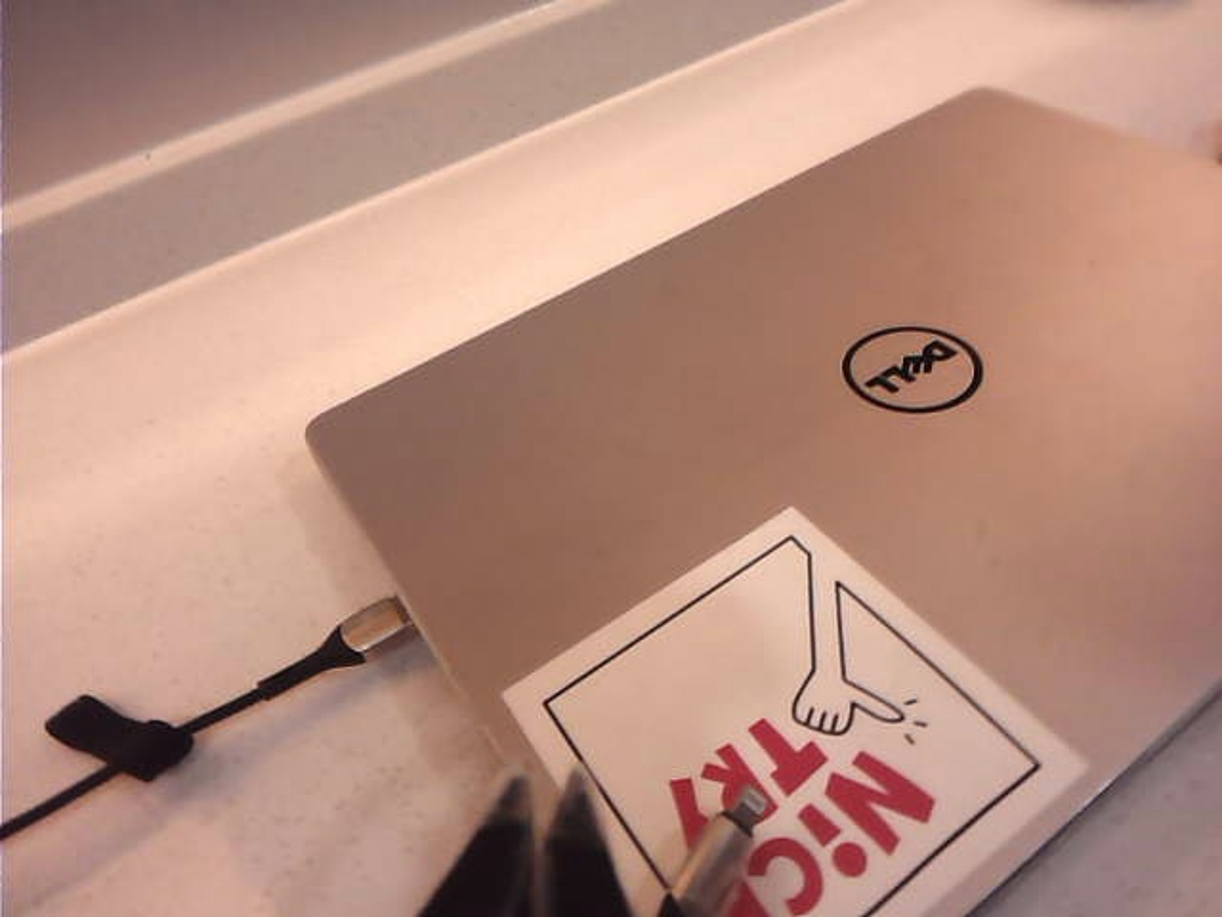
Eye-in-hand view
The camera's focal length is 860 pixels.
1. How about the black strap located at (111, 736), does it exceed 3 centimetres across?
No.
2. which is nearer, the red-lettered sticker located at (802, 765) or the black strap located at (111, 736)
The red-lettered sticker.
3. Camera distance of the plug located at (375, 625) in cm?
Around 23.5 centimetres.
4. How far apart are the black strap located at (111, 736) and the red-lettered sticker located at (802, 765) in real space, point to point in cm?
Around 18.2 centimetres.
